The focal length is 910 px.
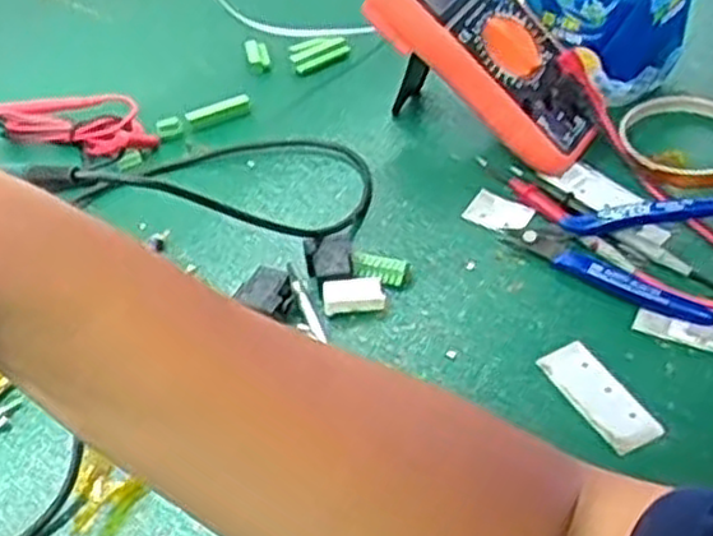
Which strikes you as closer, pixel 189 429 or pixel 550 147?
pixel 189 429

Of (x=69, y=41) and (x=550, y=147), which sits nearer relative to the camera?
(x=550, y=147)

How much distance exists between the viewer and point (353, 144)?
0.631 meters

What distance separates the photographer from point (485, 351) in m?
0.500

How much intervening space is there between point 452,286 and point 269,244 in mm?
112

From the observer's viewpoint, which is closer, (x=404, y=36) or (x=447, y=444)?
(x=447, y=444)

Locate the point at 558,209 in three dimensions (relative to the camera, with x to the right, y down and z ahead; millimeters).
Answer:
(121, -35, 558)

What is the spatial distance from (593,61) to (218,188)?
26.1 centimetres

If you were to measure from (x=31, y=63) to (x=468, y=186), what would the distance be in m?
0.459

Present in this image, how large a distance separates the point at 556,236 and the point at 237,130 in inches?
9.86

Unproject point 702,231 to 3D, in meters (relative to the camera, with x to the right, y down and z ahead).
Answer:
(0.203, -0.021, 0.547)

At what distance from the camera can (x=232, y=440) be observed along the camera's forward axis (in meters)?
0.256

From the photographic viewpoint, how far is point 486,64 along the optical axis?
22.64 inches

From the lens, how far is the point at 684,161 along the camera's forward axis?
58.5 centimetres

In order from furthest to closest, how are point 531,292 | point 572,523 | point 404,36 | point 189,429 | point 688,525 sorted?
point 404,36 → point 531,292 → point 572,523 → point 688,525 → point 189,429

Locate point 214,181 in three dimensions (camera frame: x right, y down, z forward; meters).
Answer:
(-0.096, -0.058, 0.614)

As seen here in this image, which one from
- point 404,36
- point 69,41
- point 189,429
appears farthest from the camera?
point 69,41

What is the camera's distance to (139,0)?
78.5 centimetres

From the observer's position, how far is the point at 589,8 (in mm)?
597

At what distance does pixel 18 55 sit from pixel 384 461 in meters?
0.688

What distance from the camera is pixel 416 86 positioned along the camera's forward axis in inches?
26.08

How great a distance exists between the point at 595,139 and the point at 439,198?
105mm

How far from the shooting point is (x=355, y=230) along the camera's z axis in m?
0.571
